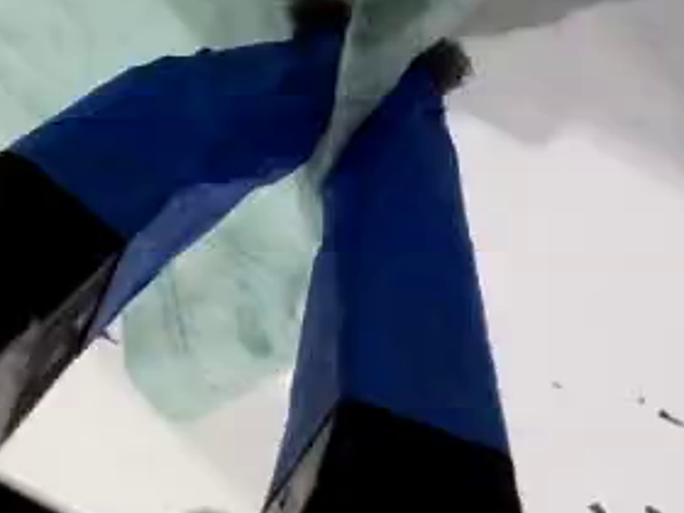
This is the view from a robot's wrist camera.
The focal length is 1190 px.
Input: depth from camera for the point at (x=550, y=47)
Output: Approx. 147 millimeters
Input: Estimate the distance between the camera and the point at (x=611, y=8).
Output: Approx. 140 millimeters
Input: Work out how far the point at (x=675, y=79) is from the camera's viewpoint.
Output: Approx. 143 millimeters
Input: Roughly how far is the point at (x=550, y=47) from the point at (x=589, y=147) in the actual scene?
Output: Approx. 16 millimeters
